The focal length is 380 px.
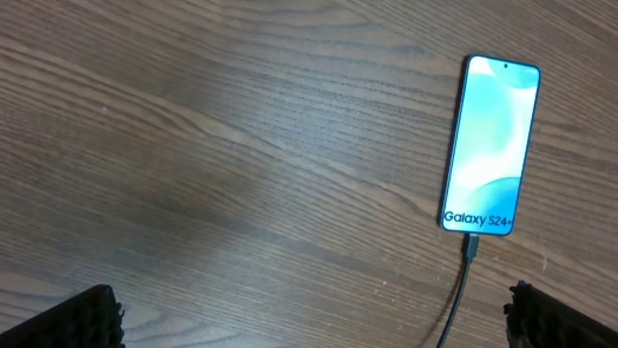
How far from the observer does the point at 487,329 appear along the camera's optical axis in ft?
1.239

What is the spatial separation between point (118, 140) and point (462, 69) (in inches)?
11.52

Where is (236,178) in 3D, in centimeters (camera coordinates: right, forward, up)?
(-5.8, 30.8, -0.4)

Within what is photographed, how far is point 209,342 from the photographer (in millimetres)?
319

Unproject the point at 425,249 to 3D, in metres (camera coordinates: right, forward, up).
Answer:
(0.106, 0.352, -0.069)

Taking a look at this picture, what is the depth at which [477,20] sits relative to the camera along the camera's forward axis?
0.337 m

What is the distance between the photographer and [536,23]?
0.350m

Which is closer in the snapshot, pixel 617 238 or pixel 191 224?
pixel 191 224

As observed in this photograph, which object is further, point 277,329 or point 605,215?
point 605,215

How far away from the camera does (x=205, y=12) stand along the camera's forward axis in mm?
289

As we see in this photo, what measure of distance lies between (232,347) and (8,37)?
290 mm

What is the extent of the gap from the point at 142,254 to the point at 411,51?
0.277 metres

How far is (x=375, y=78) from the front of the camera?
323 mm

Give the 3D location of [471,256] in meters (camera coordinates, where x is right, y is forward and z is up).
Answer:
(0.150, 0.357, -0.077)

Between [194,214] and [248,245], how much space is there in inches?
2.02

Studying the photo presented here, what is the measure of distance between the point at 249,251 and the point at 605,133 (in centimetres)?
36.5

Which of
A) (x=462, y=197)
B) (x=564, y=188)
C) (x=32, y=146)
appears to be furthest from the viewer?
(x=564, y=188)

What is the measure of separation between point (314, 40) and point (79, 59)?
0.176 meters

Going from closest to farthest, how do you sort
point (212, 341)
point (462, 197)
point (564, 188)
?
point (212, 341) < point (462, 197) < point (564, 188)

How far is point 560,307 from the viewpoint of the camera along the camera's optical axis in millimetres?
80

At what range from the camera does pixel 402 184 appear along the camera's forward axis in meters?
0.340

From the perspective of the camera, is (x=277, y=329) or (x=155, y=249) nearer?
(x=155, y=249)

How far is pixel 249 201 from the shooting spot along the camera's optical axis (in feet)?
1.025
